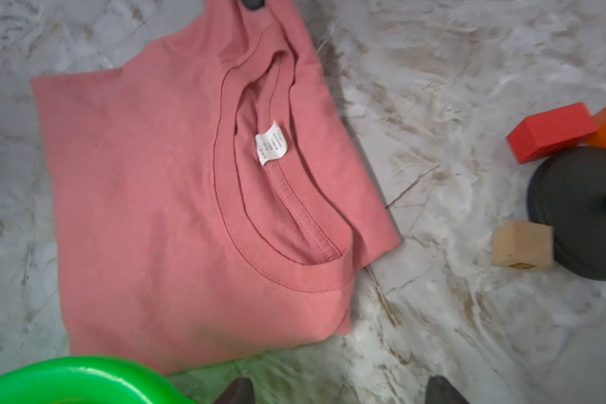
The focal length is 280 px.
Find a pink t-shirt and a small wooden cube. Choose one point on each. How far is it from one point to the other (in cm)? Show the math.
Pink t-shirt: pixel (212, 250), depth ≈ 22.6 cm
Small wooden cube: pixel (523, 239), depth ≈ 21.1 cm
Gap in the image plane ≈ 24.1 cm
Depth gap = 22.6 - 21.1 = 1.5 cm
Straight-line distance = √(gap in the image plane² + depth gap²) = √(24.1² + 1.5²) = 24.1 cm
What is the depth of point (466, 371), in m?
0.213
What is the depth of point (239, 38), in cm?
25.6
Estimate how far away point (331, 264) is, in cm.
20.9
